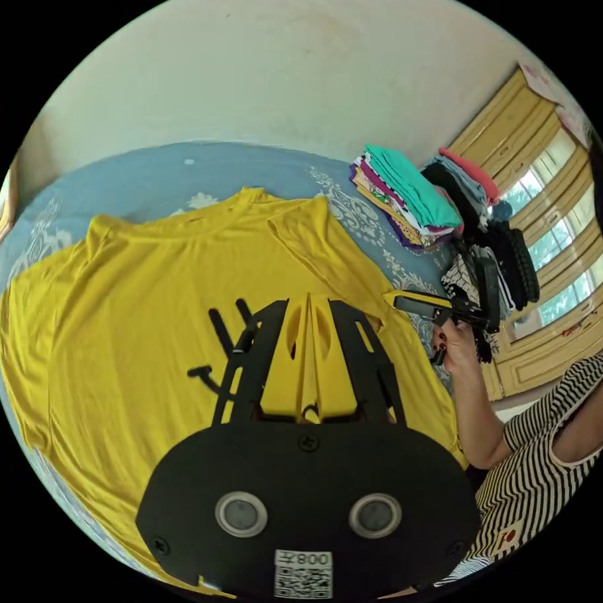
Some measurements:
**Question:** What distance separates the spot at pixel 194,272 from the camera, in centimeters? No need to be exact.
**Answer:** roughly 22 cm

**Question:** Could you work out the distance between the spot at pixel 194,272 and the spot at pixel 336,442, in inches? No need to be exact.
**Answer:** roughly 10 in

